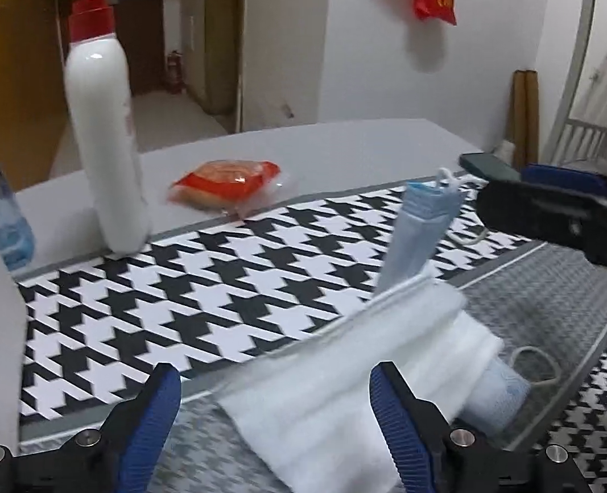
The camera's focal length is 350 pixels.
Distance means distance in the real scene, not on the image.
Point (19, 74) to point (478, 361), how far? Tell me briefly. About 2.15 m, straight-line.
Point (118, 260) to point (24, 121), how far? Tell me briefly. About 1.86 m, straight-line.
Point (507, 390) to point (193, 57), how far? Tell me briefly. About 3.17 m, straight-line.
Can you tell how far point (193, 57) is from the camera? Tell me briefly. The camera is 2.60 m from point (193, 57).
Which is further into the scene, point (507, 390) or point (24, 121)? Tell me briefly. The more distant is point (24, 121).
